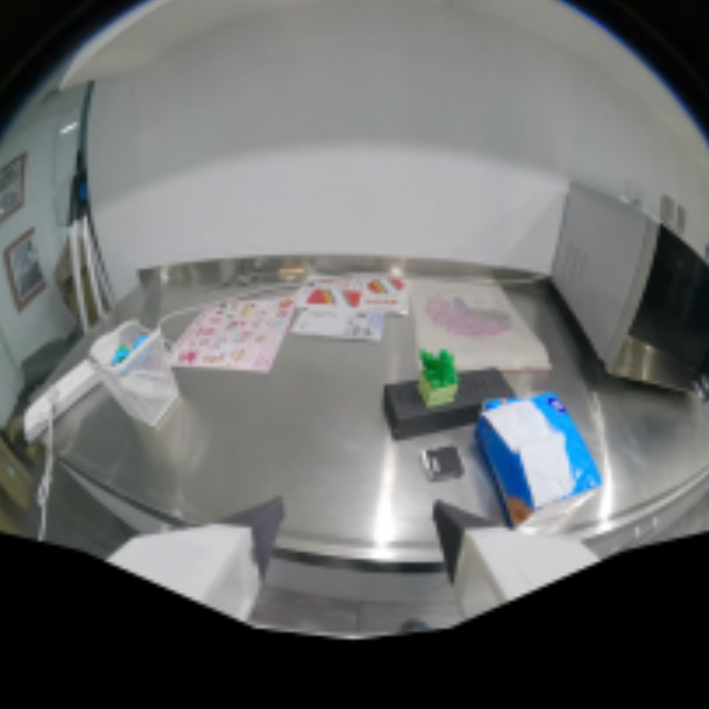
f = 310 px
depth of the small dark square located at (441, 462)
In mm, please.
289 millimetres
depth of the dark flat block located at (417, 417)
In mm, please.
314 millimetres
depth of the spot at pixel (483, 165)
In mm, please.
504 millimetres
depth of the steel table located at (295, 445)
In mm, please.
323 millimetres
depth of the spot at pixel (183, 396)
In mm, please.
382 millimetres
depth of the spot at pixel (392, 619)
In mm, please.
767 millimetres
